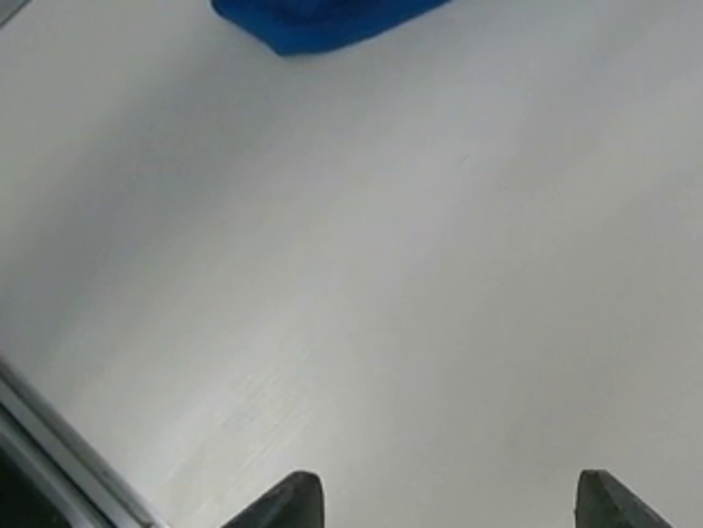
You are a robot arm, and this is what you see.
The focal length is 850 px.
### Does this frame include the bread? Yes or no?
no

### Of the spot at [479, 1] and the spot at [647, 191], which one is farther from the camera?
spot at [479, 1]

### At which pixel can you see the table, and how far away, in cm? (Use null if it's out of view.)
[448, 485], 44.1 centimetres

